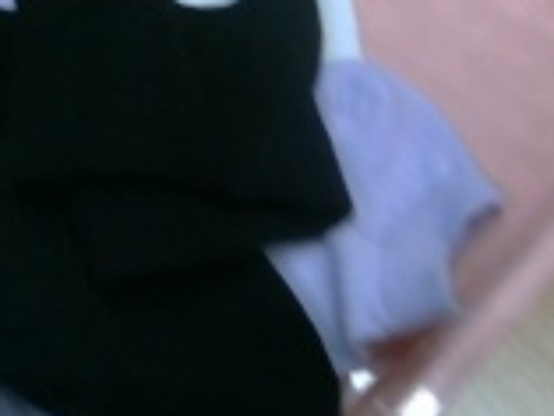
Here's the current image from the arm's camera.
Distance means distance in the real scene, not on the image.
The direct distance between the point at x=104, y=163 and the point at x=531, y=79 works out to 15 centimetres.
Looking through the camera, the point at x=111, y=195 is about 18 centimetres away.
The distance from the camera to the point at x=326, y=128 is 24 centimetres.
The distance between the camera and the point at x=8, y=61 comes out to 21 centimetres.
Of the two, the point at x=252, y=174 and the point at x=531, y=79, the one nearest the camera is the point at x=252, y=174.
When the point at x=104, y=163 and the point at x=460, y=407 are compared by camera distance, the farther is the point at x=460, y=407.
The distance of the point at x=111, y=195 from the point at x=326, y=128 is about 8 centimetres.
